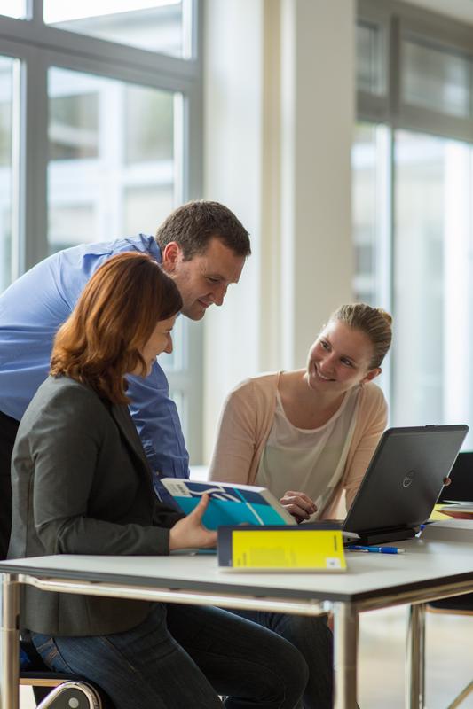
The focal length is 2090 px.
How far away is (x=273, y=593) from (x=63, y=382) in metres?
0.69

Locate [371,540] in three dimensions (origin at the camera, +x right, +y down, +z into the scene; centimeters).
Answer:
(27, 37, 419)

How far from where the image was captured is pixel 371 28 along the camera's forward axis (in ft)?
35.5

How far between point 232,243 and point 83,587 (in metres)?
1.55

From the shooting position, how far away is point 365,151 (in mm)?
11030

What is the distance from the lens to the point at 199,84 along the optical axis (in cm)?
916

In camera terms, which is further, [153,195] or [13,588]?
[153,195]

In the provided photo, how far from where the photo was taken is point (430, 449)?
424 cm

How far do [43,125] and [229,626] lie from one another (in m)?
4.18

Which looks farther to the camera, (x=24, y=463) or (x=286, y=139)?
(x=286, y=139)

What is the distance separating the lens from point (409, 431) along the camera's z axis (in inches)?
159

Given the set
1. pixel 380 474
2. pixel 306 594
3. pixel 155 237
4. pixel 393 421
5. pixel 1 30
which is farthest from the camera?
pixel 393 421

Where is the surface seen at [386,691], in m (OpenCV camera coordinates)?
(0.51, 1.15, 7.09)

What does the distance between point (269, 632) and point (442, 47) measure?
781 centimetres

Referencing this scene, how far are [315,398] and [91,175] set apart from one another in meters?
3.78

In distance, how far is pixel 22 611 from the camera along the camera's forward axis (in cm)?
368

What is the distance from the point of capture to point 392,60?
11.0m

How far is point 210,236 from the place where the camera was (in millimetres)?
4742

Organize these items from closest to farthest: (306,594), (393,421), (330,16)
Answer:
(306,594) < (330,16) < (393,421)

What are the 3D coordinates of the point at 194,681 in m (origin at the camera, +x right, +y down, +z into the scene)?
(-0.07, 0.57, 3.62)

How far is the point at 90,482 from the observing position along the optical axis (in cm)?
357

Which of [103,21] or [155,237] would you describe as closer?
[155,237]

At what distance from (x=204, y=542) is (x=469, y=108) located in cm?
871
